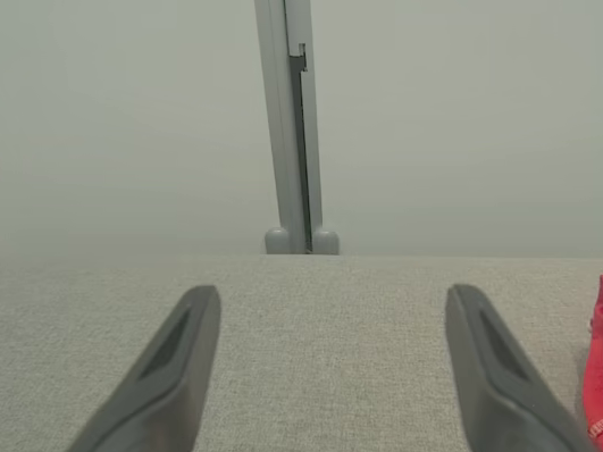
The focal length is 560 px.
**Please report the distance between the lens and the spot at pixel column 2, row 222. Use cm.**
That's 92.6 cm.

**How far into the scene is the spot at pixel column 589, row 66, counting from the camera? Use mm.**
It's about 681 mm away.

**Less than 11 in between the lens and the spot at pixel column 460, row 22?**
No

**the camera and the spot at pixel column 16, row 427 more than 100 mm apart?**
Yes

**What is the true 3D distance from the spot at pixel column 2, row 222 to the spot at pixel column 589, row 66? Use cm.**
About 89.7 cm, straight-line.

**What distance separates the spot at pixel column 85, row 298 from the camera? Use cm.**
The depth is 46.1 cm.

